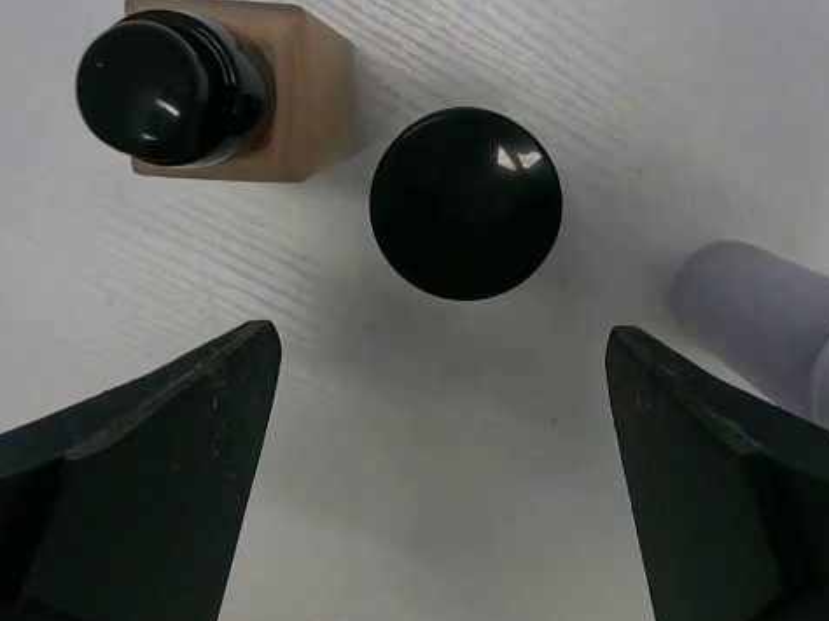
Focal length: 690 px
**To push the tan bottle at pixel x=203, y=88 off the nearer of the photo's left and right edges, which side of it do I poke, right or left?
(1) left (2) right**
2

**If the tan bottle at pixel x=203, y=88 were pushed toward the left edge of the photo, would it get horizontally farther from the round black cap at pixel x=464, y=198?
(1) yes (2) no**
1

**With +z pointing forward from the camera, does the round black cap at pixel x=464, y=198 have the greater z coordinate compared with the tan bottle at pixel x=203, y=88?
(1) yes (2) no**
1

